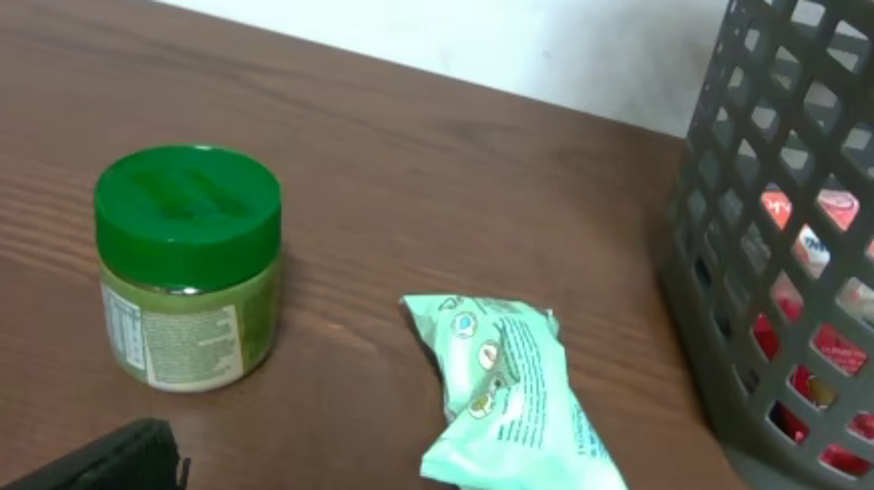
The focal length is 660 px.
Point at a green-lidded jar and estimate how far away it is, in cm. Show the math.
Position in the image: (191, 195)
Endpoints: (187, 145), (187, 390)
Size in the image = 390 − 145 = 245 px
Actual size ≈ 9.9 cm
Depth = focal length × actual size ÷ size in the image = 660 × 9.9 ÷ 245 = 26.7 cm
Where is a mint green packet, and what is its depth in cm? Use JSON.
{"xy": [517, 448], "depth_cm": 24.0}
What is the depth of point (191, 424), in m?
0.259
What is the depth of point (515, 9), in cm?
56.9
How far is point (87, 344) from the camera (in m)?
0.277
